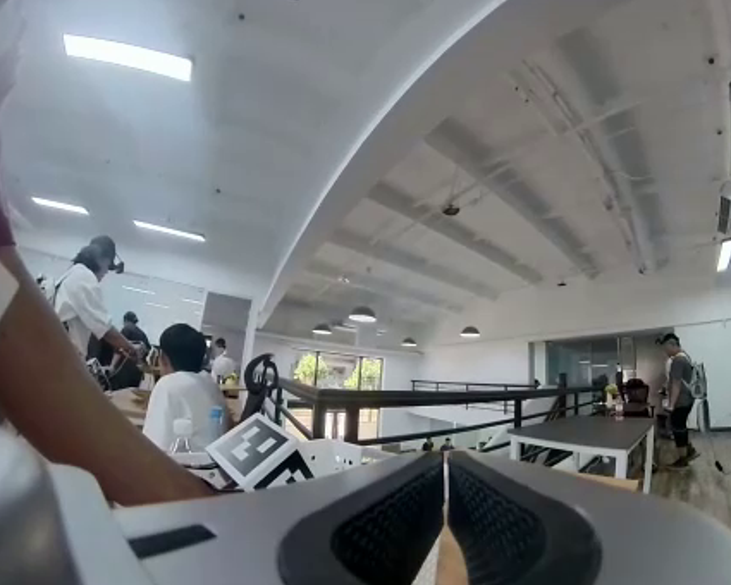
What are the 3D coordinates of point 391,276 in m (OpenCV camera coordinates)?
(0.623, -0.412, 6.470)

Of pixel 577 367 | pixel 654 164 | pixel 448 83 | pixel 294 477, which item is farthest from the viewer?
pixel 577 367

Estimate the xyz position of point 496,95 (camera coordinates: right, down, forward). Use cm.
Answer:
(107.8, -191.9, 195.4)

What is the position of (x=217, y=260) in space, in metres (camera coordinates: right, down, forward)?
(-3.004, -0.670, 5.268)

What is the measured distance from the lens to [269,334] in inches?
261.90

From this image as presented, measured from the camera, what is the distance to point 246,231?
550.0 centimetres

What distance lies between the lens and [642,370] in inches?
126.59

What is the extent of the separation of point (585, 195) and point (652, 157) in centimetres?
109.6

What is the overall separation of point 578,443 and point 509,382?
16.279ft

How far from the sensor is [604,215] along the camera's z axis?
2.84 meters

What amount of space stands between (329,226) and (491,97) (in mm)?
1943

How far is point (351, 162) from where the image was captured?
1354 mm

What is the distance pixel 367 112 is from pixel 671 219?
4508 millimetres

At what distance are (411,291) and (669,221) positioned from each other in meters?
5.80

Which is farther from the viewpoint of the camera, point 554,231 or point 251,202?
point 251,202

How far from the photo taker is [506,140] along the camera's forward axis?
2395 millimetres

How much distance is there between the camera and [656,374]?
2.93 m

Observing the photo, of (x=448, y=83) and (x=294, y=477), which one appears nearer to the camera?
(x=294, y=477)

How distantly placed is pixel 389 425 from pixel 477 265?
190.19 inches

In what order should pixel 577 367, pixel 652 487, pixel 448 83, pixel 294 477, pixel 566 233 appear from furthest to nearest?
1. pixel 577 367
2. pixel 566 233
3. pixel 652 487
4. pixel 448 83
5. pixel 294 477

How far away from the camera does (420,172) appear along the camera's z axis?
3.33 meters

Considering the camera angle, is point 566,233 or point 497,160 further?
point 566,233

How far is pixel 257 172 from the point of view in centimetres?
377.7
